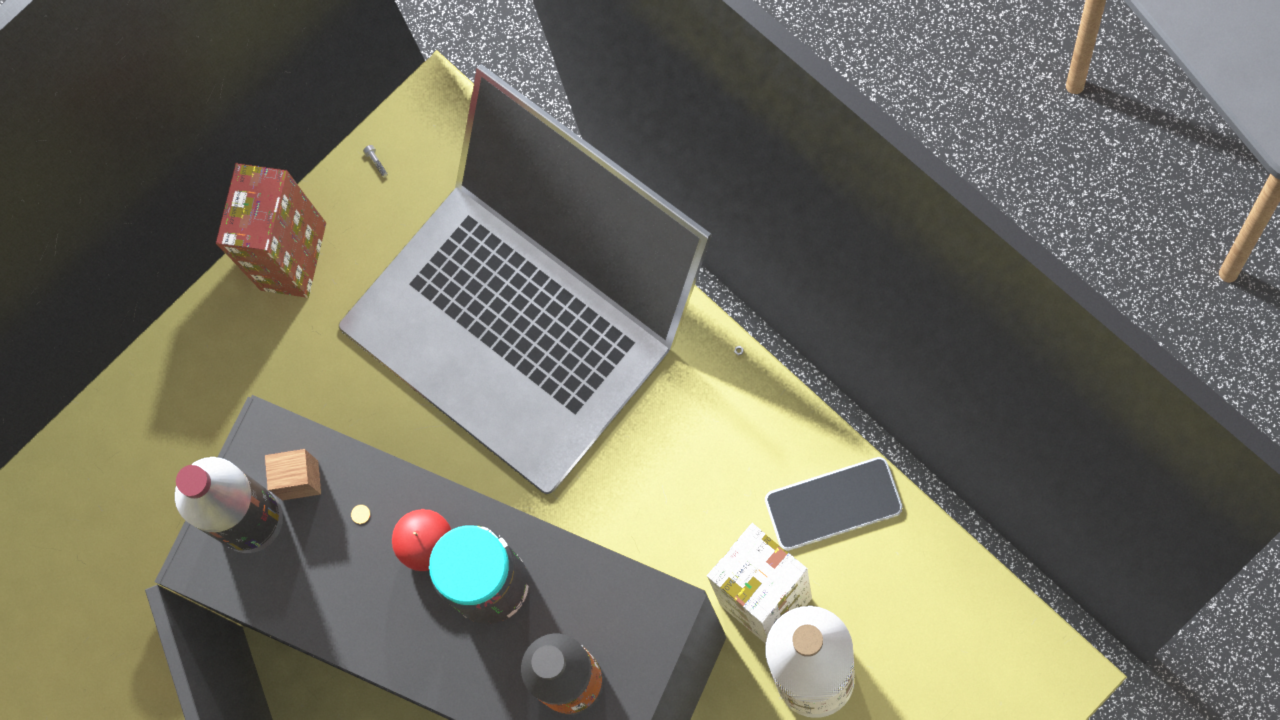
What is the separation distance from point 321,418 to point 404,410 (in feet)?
0.330

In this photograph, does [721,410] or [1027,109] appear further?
[1027,109]

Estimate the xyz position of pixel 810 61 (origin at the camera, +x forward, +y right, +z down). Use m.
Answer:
(1.994, 0.168, -0.294)

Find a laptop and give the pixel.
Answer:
(533,289)

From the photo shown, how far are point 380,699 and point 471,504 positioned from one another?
37.5 centimetres

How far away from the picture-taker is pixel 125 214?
2.422 m

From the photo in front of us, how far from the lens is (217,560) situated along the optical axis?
2068 mm

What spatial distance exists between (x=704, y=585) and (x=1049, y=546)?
2.290 ft

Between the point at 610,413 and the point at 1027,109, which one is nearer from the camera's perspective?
the point at 610,413

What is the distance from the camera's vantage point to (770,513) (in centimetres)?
231.6

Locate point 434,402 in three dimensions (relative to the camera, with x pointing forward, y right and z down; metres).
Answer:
(2.391, -0.242, 0.050)

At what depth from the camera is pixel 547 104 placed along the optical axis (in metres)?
3.262

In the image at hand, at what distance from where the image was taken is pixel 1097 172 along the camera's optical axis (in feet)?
10.275

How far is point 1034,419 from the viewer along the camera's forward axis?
234.3 cm

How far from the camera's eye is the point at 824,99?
201.6 centimetres

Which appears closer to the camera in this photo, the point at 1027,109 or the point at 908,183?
the point at 908,183

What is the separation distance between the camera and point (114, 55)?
2177 mm

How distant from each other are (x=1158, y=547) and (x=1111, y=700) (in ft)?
2.041
